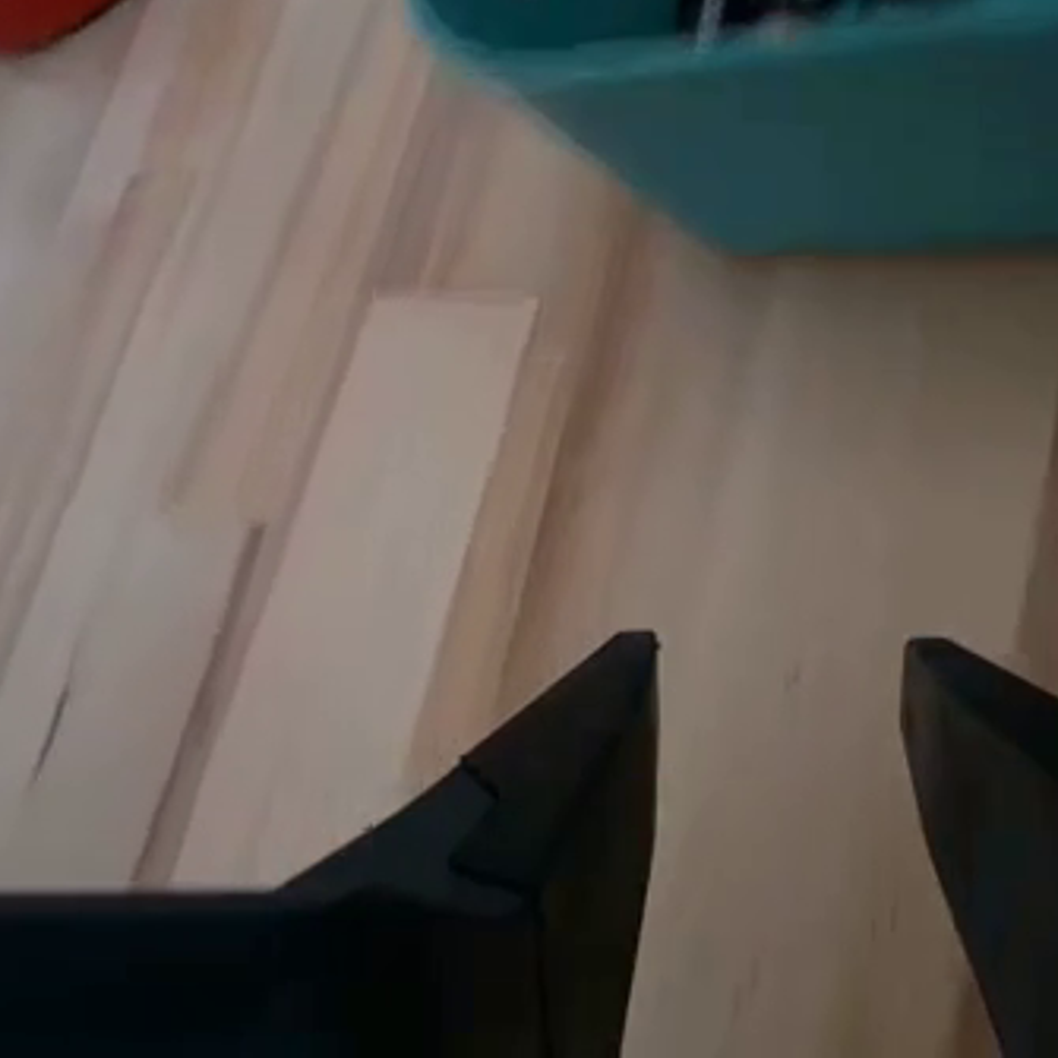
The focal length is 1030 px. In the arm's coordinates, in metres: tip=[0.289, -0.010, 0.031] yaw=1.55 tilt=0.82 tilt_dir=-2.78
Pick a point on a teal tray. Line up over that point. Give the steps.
Teal tray: at (993, 80)
Spot straight below the gripper: (862, 736)
Gap right in the image ≈ 0.031 m
Gap up in the image ≈ 0.057 m
Image right, in the arm's axes = (cos(yaw), sin(yaw)) = (cos(1.55), sin(1.55)) = (0.021, 1.000)
Image up, in the arm's axes = (-sin(yaw), cos(yaw)) = (-1.000, 0.021)
Move = gap right × image right + gap up × image up = 0.031 × (0.021, 1.000) + 0.057 × (-1.000, 0.021) = (-0.056, 0.032) m
Target = tip + move = (0.289, -0.010) + (-0.056, 0.032) = (0.233, 0.022) m
Length of the move = √((-0.056)² + 0.032²) = 0.064 m
Lined up to begin with (within 0.02 m)? 0.064 ≥ 0.02, so no
